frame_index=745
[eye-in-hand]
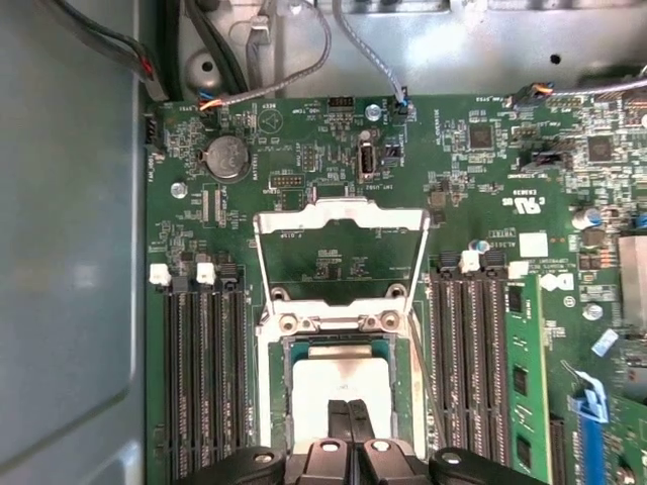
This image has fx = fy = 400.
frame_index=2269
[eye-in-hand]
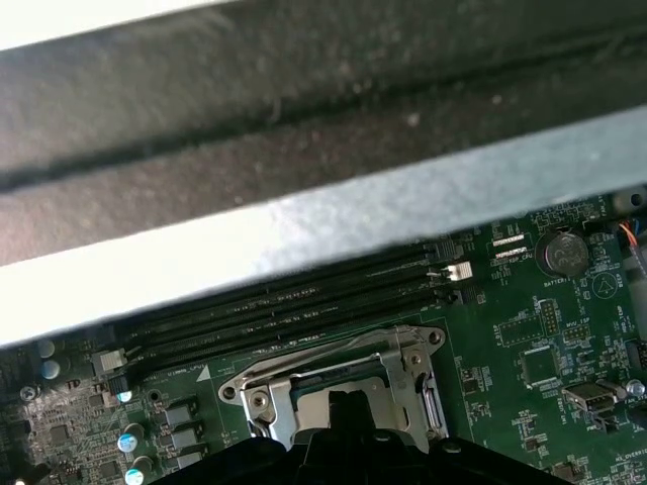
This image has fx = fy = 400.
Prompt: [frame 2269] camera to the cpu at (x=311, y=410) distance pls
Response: approx. 17.3 cm

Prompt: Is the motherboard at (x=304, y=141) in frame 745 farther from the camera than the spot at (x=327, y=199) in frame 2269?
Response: yes

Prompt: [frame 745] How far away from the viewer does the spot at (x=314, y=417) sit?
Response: approx. 17.9 cm

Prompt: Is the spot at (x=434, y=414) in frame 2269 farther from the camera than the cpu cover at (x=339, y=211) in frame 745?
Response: yes

